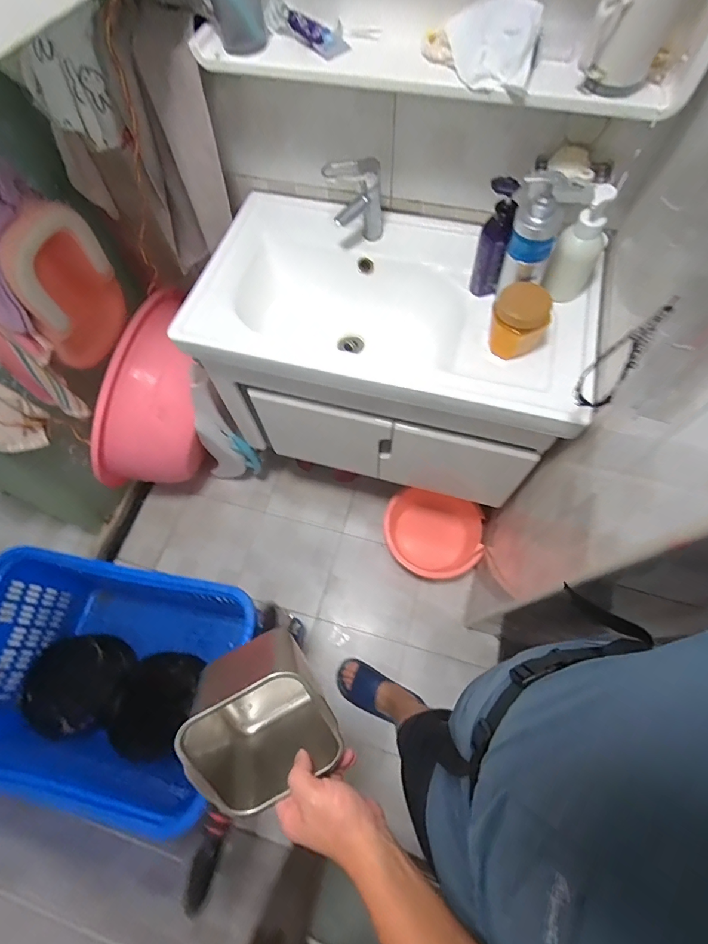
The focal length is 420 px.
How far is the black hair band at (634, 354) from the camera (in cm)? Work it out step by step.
Edge pixels: (673, 297), (593, 409)
Physical size ≈ 18.1 cm
Size in pixels = √((673 - 593)² + (409 - 297)²) = 138 px
Depth = focal length × physical size / size in pixels = 420 × 18.1 / 138 = 55.1 cm
